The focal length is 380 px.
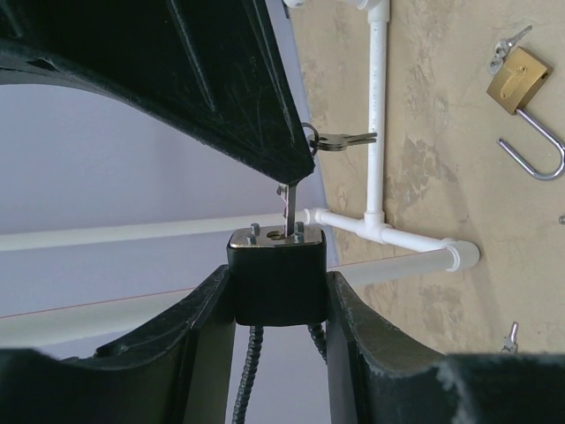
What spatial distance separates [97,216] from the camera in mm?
662

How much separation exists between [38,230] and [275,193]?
0.423 metres

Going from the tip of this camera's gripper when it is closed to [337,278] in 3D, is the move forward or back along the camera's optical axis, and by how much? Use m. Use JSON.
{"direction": "back", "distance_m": 0.022}

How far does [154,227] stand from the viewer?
673 mm

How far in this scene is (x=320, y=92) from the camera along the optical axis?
0.798 metres

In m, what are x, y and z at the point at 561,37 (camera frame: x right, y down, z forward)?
(0.279, -0.174, 0.361)

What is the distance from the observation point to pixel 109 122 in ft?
2.309

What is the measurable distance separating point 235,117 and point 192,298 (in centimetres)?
5.6

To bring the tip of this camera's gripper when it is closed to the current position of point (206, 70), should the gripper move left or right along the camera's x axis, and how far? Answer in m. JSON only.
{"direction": "left", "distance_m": 0.023}

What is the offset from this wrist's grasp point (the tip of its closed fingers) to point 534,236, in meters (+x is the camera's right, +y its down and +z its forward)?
(0.280, 0.001, 0.255)

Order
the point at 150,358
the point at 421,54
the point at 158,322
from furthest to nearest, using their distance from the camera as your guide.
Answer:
the point at 421,54 > the point at 158,322 > the point at 150,358

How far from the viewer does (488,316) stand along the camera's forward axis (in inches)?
18.32

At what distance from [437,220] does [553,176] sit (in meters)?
0.173

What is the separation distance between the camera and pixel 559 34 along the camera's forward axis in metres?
0.363

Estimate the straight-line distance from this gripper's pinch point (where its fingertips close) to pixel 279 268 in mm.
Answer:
25

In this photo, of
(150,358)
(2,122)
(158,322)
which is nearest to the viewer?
(150,358)

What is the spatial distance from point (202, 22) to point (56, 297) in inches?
25.08

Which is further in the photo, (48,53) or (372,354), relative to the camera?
(48,53)

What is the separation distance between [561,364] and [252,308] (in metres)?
0.104

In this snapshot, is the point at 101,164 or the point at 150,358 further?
the point at 101,164

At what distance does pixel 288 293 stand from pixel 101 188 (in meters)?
0.636

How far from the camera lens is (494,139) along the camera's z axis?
437mm

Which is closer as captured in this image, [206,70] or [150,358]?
[150,358]

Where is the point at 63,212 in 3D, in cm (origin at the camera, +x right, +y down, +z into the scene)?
(-36.3, 0.1, 64.4)

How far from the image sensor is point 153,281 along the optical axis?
26.55 inches

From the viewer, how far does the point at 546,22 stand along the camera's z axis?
37.3cm

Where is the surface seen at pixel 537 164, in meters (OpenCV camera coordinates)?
(0.276, -0.051, 0.394)
